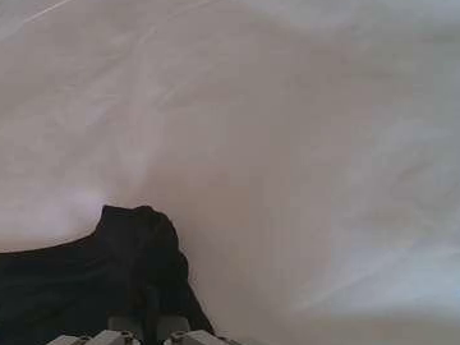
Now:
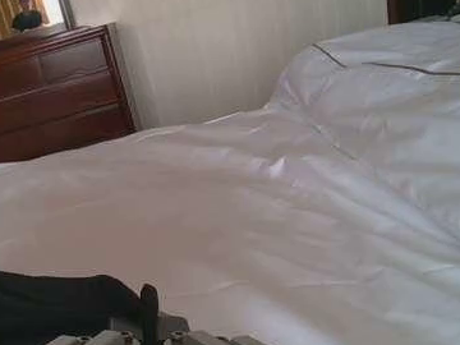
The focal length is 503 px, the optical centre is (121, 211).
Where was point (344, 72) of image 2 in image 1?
out of view
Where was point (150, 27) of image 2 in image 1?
out of view
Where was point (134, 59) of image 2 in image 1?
out of view
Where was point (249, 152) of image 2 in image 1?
out of view
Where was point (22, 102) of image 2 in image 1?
out of view
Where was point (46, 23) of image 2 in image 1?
out of view
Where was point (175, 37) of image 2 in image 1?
out of view
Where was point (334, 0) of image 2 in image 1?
out of view
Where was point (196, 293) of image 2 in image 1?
out of view
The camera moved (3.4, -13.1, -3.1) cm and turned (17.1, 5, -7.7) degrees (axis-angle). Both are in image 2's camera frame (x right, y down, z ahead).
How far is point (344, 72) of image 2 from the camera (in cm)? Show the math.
Match in image 1: out of view, so can't triangulate
Depth ~ 90.0 cm
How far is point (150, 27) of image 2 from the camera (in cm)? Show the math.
Match in image 1: out of view, so can't triangulate
Depth ~ 299.4 cm
